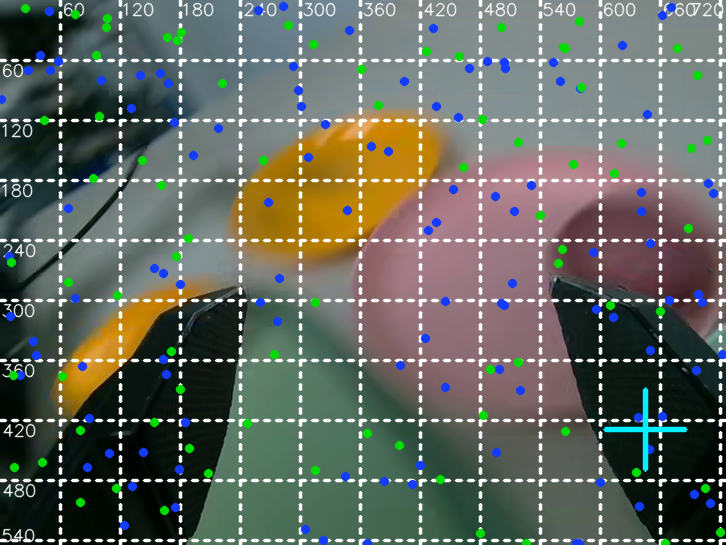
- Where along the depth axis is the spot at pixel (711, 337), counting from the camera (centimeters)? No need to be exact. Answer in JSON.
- {"result_cm": 18}
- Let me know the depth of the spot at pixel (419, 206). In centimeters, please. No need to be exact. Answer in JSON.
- {"result_cm": 32}
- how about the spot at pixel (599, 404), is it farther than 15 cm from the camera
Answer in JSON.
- {"result": false}
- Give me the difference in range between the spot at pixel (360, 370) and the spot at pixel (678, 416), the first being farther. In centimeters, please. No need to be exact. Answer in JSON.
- {"result_cm": 19}
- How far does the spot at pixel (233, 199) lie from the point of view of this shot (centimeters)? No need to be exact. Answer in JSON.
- {"result_cm": 47}
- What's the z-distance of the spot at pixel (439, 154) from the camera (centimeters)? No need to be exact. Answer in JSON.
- {"result_cm": 38}
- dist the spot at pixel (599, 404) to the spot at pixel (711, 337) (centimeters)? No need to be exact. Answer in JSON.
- {"result_cm": 14}
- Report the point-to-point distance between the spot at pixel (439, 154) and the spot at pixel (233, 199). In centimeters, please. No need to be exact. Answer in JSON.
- {"result_cm": 22}
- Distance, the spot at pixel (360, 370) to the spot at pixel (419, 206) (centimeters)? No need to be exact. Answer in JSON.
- {"result_cm": 13}
